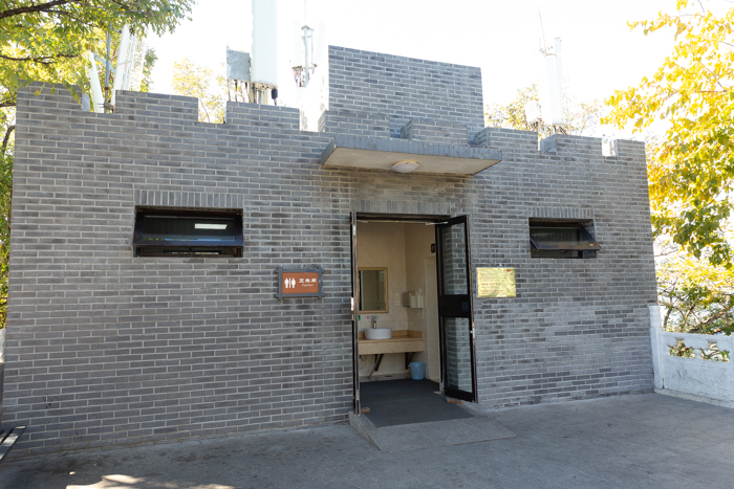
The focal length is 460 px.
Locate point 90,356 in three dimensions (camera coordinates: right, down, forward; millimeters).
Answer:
(-2849, 1157, 4734)

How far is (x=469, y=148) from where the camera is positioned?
18.0 ft

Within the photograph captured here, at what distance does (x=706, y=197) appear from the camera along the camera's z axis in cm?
759

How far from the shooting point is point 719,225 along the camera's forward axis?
23.5 feet

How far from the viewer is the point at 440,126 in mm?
6359

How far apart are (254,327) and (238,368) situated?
48 centimetres

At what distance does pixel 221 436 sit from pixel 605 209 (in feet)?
20.6

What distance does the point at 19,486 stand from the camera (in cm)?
374

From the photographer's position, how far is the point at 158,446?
4.77m

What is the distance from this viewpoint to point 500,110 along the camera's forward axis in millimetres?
18000

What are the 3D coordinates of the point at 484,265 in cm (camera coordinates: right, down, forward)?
(162, 29, 630)

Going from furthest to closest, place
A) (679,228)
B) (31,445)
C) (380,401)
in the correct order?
1. (679,228)
2. (380,401)
3. (31,445)

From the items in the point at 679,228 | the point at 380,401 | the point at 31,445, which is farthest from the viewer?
the point at 679,228

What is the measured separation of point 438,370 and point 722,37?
695 centimetres

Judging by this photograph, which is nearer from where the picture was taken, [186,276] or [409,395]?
[186,276]

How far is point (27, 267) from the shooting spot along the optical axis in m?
4.65

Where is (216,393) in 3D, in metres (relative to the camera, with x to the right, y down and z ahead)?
(-1.66, 1.64, 5.07)

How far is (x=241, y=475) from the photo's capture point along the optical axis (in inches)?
158

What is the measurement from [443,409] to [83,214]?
15.7 feet

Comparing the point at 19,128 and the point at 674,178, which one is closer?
the point at 19,128

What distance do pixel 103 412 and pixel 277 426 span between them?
5.90 ft

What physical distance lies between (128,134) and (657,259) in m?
15.3

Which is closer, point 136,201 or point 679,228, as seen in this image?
point 136,201
